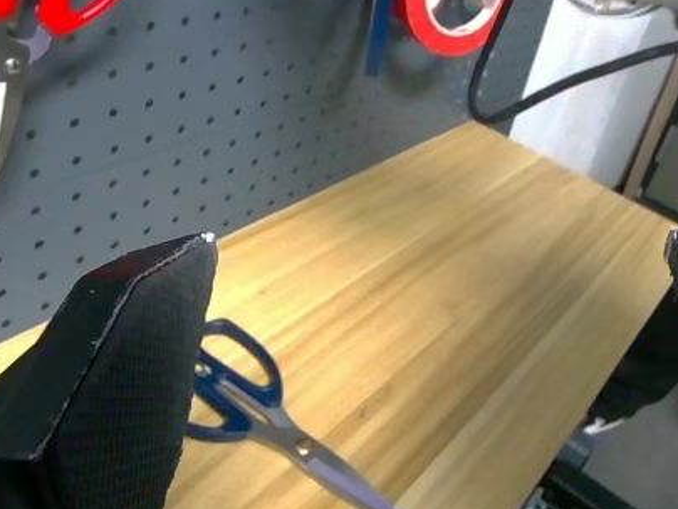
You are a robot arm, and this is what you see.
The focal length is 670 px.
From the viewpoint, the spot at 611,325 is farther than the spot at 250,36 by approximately 9.0 cm.
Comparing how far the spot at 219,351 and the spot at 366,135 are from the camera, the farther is the spot at 366,135.
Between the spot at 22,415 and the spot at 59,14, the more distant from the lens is the spot at 59,14.
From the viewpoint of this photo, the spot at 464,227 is 57.6 cm away.
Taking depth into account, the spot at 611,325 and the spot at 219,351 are 29.5 cm apart.
